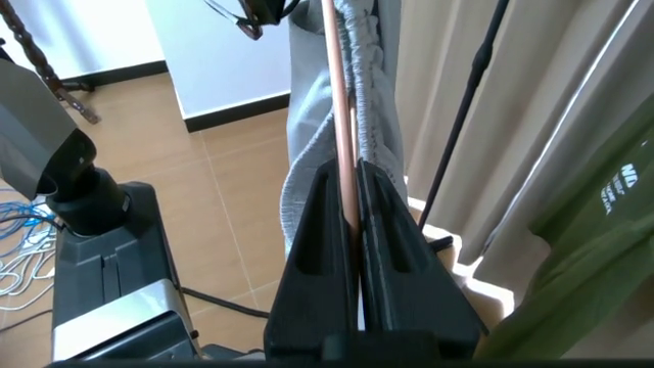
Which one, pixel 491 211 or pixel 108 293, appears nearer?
pixel 108 293

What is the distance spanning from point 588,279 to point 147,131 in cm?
204.4

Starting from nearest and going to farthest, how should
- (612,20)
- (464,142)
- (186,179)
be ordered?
(612,20), (464,142), (186,179)

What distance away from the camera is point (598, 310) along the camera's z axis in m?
0.429

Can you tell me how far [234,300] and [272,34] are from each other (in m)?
1.343

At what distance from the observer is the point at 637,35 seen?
559 mm

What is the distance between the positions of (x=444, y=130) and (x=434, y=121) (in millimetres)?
47

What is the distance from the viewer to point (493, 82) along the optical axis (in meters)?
0.852

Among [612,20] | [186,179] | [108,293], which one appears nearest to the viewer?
[108,293]

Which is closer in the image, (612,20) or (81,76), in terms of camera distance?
(612,20)

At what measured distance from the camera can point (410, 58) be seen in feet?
3.550

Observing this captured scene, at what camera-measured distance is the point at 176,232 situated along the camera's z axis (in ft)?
4.599

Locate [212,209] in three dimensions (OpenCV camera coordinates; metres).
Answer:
(-0.512, 0.106, 1.490)

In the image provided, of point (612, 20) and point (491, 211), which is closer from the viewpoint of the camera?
point (612, 20)

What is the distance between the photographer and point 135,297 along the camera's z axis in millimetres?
416

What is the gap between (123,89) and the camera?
2184 millimetres

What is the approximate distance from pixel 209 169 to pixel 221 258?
544mm

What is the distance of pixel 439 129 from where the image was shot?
3.771 ft

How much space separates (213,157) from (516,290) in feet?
4.801

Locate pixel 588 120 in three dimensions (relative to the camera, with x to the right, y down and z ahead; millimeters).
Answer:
(547, -137, 680)

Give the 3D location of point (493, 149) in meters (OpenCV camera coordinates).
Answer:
(0.494, -0.106, 0.971)

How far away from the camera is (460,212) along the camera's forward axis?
3.989 ft

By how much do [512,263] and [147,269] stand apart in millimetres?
1013
